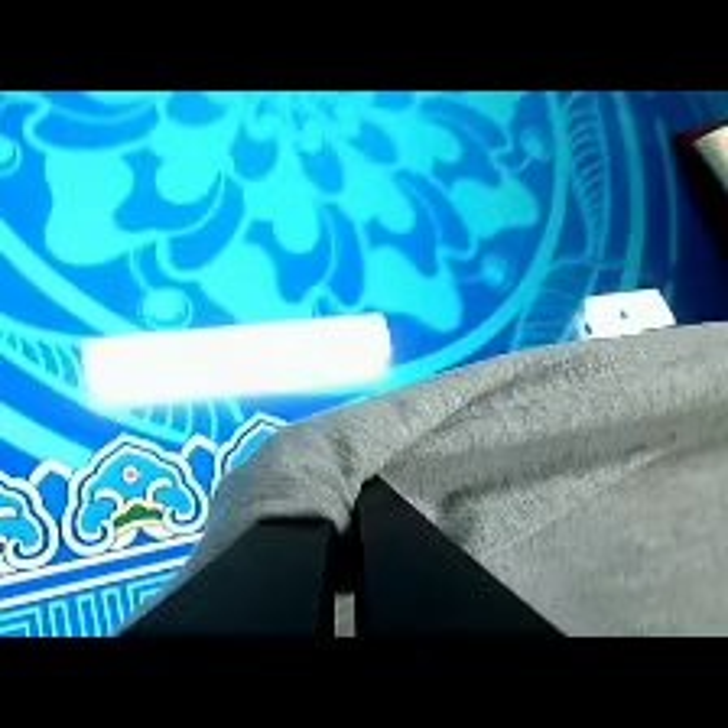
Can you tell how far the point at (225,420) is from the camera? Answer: 581mm from the camera.
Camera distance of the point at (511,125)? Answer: The camera is 747mm from the point at (511,125).
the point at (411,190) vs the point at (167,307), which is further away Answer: It would be the point at (411,190).
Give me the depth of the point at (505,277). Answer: Roughly 703mm.
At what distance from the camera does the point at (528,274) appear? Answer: It's 713mm away.
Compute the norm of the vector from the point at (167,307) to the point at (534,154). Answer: My estimate is 391mm.
